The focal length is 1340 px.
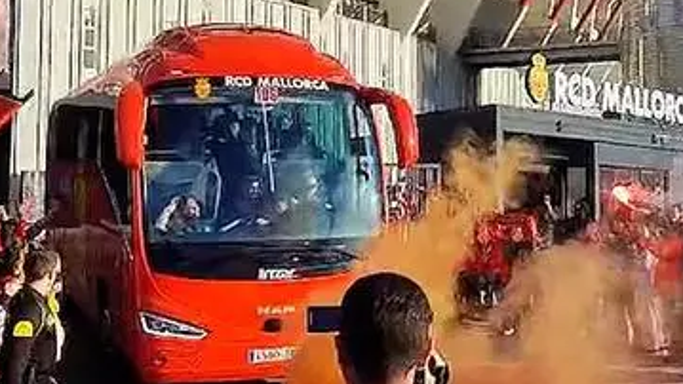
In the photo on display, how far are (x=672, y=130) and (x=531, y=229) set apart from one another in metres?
2.57

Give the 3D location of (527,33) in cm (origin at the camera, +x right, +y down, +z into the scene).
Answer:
(265, -226, 1887)

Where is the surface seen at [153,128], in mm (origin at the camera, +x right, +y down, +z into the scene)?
(-1005, -342, 7245)

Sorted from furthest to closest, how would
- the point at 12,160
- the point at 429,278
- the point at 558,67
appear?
the point at 558,67
the point at 12,160
the point at 429,278

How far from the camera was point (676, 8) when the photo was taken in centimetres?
510

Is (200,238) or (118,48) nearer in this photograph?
(200,238)

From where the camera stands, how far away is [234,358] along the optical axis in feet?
24.4

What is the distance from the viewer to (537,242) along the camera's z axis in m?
8.99

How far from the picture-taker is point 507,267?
806 cm

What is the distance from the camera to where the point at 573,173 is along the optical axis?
47.1 ft

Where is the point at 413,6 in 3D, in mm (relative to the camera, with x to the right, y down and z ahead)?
(829, -2132, 15313)

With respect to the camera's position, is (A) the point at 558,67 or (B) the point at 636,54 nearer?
(B) the point at 636,54

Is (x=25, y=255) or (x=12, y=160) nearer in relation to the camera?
(x=25, y=255)

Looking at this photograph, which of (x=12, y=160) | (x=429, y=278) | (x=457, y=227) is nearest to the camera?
(x=429, y=278)

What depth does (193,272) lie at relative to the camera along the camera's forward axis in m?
7.49

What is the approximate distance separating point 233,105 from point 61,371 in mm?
2217

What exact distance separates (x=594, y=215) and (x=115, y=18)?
422cm

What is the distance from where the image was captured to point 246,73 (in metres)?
7.22

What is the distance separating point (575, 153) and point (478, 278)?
7.90m

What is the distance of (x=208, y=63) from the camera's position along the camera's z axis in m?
7.33

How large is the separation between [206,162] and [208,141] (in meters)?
0.12

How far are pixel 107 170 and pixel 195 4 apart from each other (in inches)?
124

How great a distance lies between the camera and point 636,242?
900 cm
